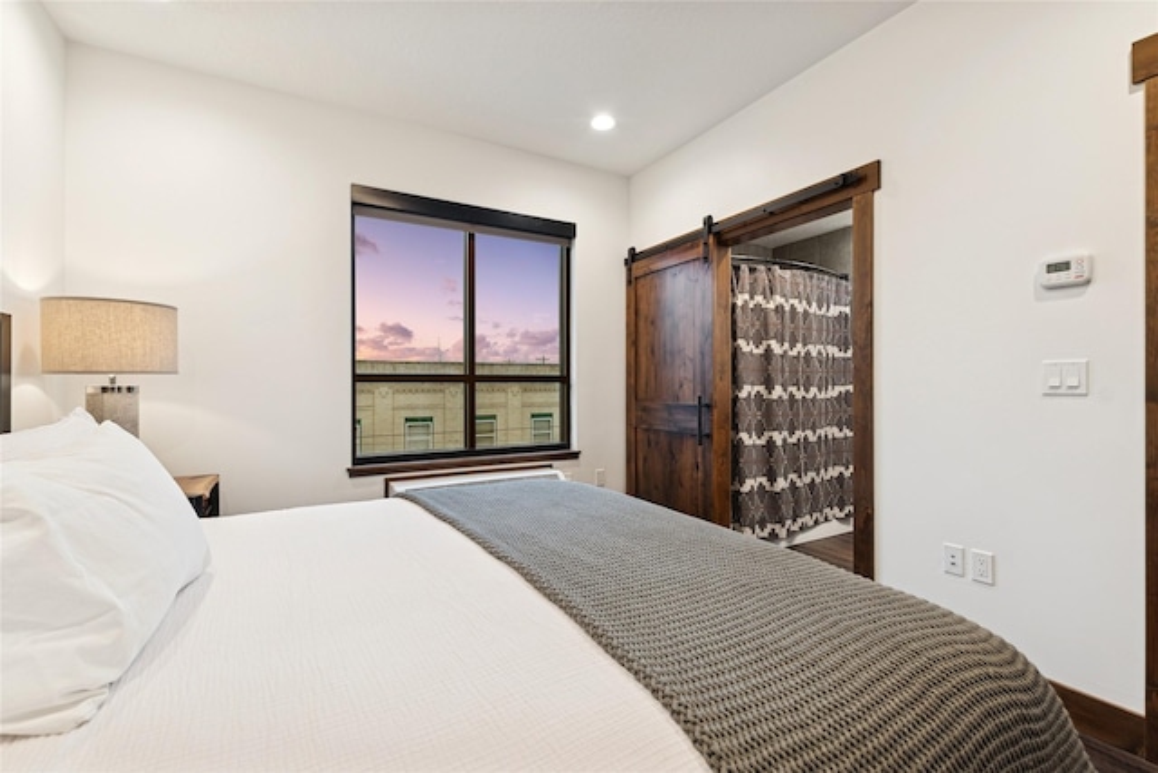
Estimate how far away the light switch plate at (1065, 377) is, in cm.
179.7
